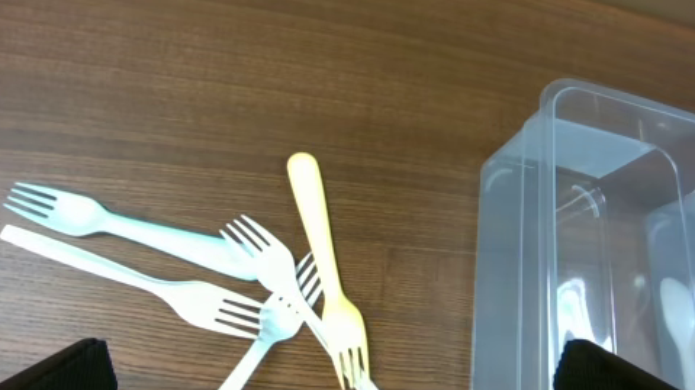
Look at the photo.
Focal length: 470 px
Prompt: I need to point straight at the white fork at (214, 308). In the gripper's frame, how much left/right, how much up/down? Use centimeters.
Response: The sideways and vertical offset from the gripper's axis to the white fork at (214, 308) is 7.6 centimeters to the left and 11.8 centimeters down.

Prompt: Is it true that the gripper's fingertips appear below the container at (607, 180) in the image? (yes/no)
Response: Yes.

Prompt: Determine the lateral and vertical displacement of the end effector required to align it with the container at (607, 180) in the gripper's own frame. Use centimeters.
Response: The sideways and vertical offset from the gripper's axis to the container at (607, 180) is 21.5 centimeters to the right and 8.2 centimeters down.

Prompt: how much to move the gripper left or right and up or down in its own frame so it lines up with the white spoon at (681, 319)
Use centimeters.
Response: Shift 25.3 centimeters to the right and 16.1 centimeters down.

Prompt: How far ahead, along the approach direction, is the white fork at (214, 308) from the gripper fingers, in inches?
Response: Estimated 6.3 inches.

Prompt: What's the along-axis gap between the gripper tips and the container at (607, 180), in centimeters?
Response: 27.2 centimeters.

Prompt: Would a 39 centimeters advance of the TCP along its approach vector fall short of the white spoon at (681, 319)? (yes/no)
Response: No

